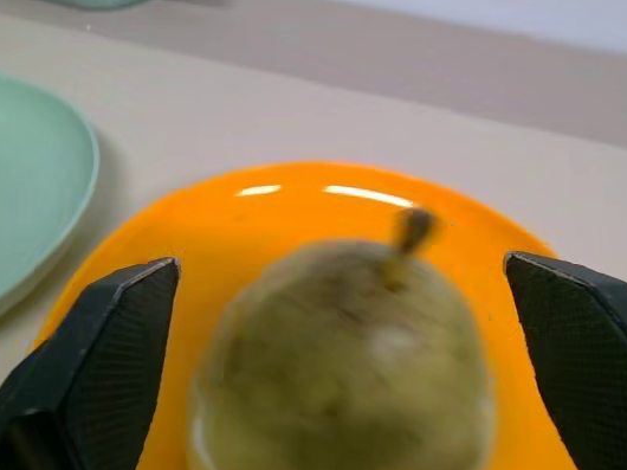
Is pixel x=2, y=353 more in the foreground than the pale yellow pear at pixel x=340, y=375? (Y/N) N
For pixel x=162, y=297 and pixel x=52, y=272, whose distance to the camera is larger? pixel x=52, y=272
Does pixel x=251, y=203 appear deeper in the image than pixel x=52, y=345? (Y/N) Y
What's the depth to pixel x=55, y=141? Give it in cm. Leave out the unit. 22.6
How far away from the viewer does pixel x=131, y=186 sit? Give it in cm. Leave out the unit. 22.8
